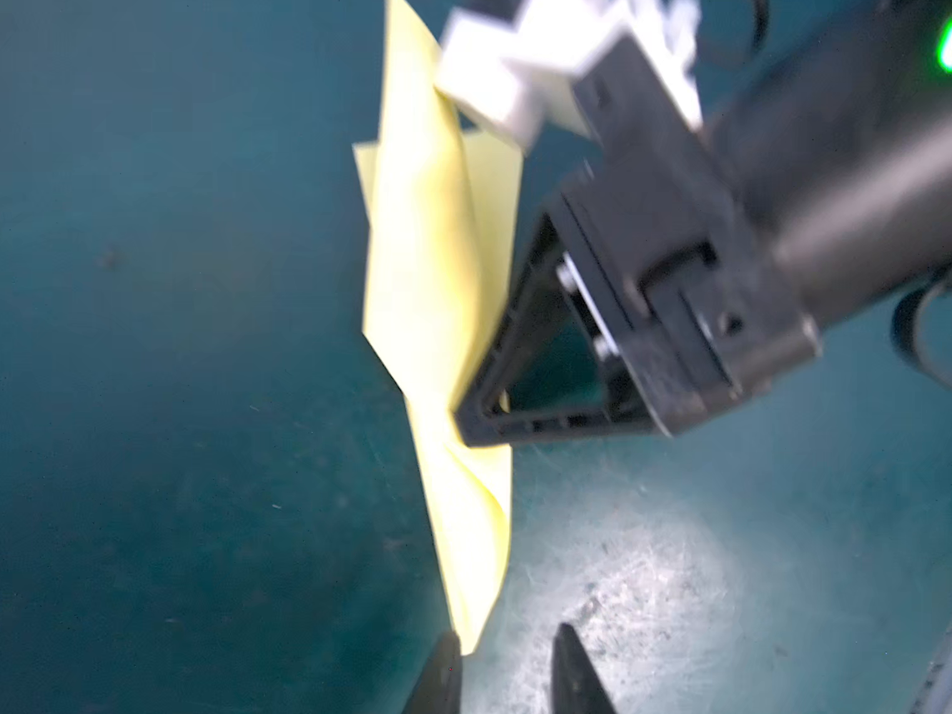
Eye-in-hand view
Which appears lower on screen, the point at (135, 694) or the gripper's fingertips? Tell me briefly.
The point at (135, 694) is lower in the image.
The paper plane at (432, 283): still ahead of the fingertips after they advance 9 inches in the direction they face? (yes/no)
No.
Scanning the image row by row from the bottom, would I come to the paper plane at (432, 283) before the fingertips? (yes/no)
No.
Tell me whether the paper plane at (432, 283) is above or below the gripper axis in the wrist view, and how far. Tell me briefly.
Shift 1.9 inches up to line up.
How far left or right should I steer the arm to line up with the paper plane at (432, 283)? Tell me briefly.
1.0 inches to the left, approximately.
